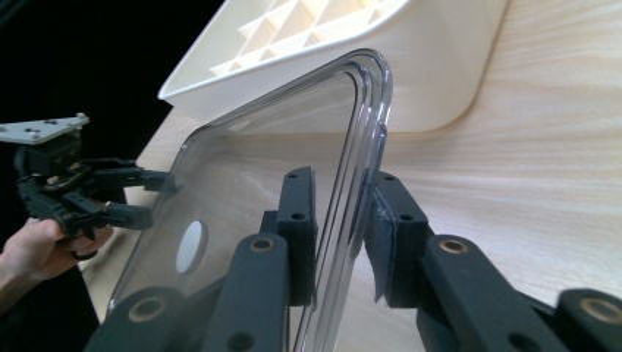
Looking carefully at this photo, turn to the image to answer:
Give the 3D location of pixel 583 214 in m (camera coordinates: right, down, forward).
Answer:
(0.099, 0.014, 0.115)

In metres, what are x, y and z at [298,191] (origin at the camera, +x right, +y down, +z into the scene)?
(-0.003, 0.004, 0.089)

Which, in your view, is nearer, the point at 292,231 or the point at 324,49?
the point at 292,231

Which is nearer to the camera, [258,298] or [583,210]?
[258,298]

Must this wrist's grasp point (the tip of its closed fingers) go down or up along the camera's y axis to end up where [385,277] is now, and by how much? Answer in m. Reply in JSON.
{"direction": "down", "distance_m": 0.019}

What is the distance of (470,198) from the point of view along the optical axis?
0.144 meters

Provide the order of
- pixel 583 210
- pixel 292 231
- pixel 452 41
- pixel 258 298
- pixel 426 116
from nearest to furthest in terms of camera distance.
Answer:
pixel 258 298
pixel 292 231
pixel 583 210
pixel 452 41
pixel 426 116

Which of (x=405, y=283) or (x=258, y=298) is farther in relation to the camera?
(x=405, y=283)

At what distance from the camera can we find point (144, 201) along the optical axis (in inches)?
16.99

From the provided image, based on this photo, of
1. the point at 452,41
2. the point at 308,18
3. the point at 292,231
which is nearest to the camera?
the point at 292,231

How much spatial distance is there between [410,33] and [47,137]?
337 mm

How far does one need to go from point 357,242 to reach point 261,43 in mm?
295

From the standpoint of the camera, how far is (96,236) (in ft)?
1.136

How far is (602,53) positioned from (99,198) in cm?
43.7

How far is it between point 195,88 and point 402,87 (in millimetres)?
165

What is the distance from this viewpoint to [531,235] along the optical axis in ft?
0.398

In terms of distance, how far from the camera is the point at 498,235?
0.129 metres

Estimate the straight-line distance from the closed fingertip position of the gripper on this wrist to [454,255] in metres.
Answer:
0.052

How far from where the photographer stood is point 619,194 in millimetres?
111

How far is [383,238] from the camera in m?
0.080

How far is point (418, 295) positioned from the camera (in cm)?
7.4

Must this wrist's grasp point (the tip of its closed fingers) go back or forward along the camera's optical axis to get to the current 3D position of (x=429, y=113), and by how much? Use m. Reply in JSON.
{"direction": "forward", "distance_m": 0.049}

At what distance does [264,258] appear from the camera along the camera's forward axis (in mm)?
64

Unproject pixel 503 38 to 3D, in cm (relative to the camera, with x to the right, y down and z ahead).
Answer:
(11.0, -7.8, 18.0)

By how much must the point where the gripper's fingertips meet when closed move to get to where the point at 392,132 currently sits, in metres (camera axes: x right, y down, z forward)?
(0.041, -0.033, 0.083)

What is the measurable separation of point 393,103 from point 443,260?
11.3 cm
